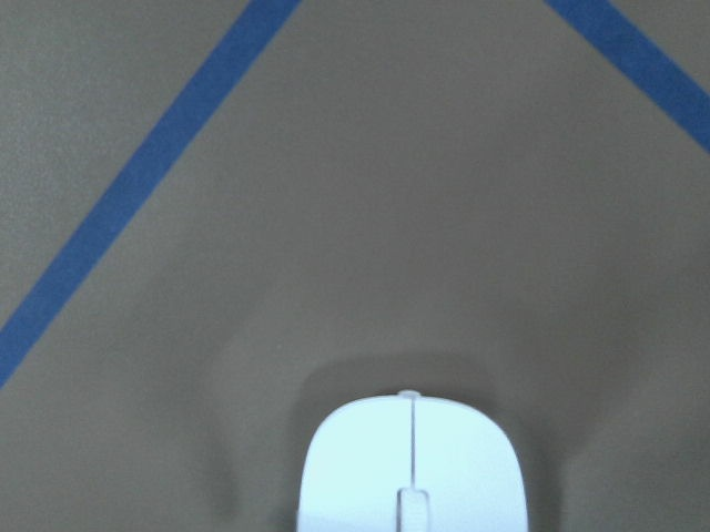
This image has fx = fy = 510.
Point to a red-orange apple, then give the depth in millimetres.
This image doesn't seem to have a red-orange apple in it.
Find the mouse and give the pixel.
(411, 471)
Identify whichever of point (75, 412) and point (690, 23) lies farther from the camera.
point (75, 412)
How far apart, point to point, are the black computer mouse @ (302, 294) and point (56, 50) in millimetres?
I can't answer that: there isn't a black computer mouse in the photo.
